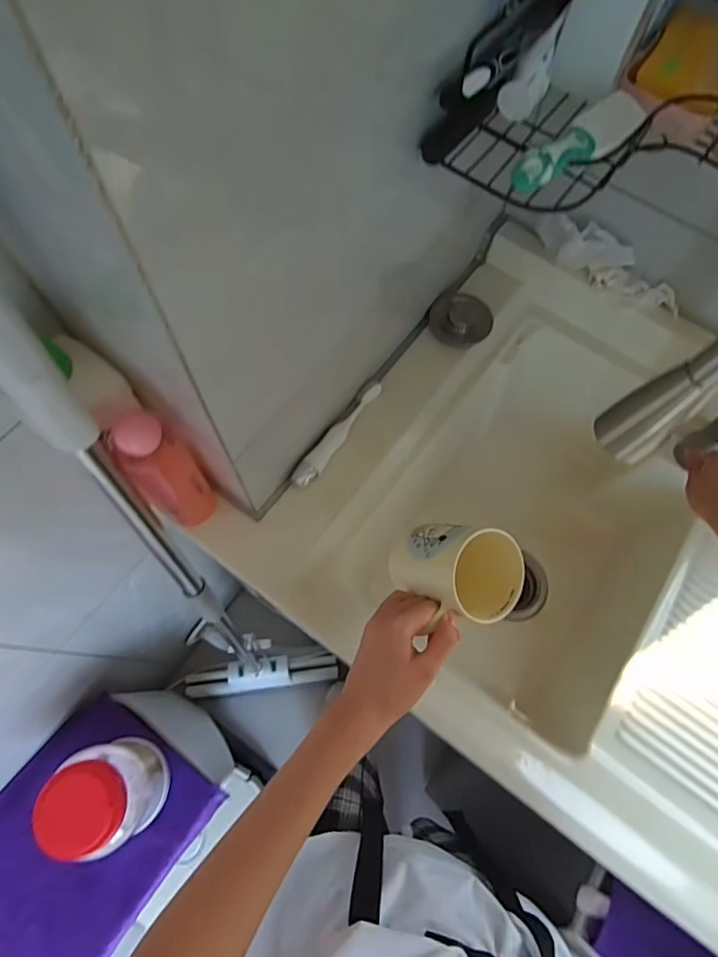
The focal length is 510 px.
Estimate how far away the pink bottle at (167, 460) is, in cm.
49.3
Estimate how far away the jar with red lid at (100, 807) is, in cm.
79.0
